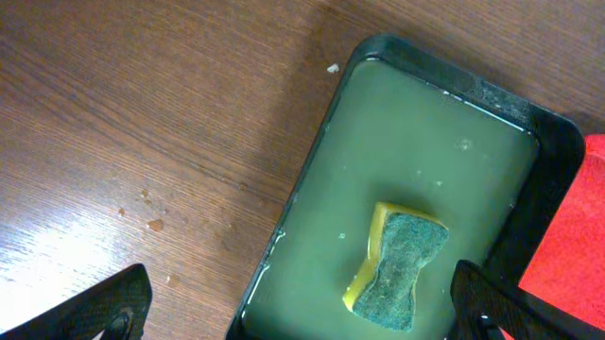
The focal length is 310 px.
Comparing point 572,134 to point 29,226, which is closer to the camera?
point 572,134

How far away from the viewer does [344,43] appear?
0.833ft

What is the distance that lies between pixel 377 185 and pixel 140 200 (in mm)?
201

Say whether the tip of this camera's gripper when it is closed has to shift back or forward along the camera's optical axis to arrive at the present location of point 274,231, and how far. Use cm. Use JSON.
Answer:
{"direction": "forward", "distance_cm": 14.6}

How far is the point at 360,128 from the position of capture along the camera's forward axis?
0.255 meters

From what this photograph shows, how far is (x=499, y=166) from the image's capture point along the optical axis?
260 millimetres

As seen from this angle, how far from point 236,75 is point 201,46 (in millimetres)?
37

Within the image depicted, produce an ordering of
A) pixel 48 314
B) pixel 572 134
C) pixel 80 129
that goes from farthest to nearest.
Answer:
pixel 80 129 → pixel 572 134 → pixel 48 314

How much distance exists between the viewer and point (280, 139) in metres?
0.258

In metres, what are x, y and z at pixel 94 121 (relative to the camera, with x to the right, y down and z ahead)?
(-0.174, -0.041, 0.252)

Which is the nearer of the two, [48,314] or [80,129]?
[48,314]

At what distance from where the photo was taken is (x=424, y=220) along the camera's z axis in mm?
240

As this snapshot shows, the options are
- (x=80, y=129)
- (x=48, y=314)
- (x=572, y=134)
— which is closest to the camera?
(x=48, y=314)

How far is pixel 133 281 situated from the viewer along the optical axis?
3.43 inches

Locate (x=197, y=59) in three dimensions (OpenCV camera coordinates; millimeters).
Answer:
(-88, -91, 252)

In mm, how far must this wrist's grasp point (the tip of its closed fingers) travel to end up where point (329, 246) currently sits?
171

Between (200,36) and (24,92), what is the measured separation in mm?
152

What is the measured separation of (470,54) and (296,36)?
5.81 inches

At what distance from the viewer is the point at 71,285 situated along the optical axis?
0.262m

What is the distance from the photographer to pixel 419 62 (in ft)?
0.764

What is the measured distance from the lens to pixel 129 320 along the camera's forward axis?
0.085m

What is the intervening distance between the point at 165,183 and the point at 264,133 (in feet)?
0.305

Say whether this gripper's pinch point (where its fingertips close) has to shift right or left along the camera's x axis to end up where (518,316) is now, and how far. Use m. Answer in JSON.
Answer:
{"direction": "right", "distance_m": 0.047}

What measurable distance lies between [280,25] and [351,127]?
0.102m

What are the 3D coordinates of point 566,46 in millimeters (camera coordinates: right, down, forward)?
(224, -106, 259)

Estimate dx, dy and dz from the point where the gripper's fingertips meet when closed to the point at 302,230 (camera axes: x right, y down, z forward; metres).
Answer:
(0.000, 0.017, 0.165)

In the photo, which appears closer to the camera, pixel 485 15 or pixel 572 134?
pixel 572 134
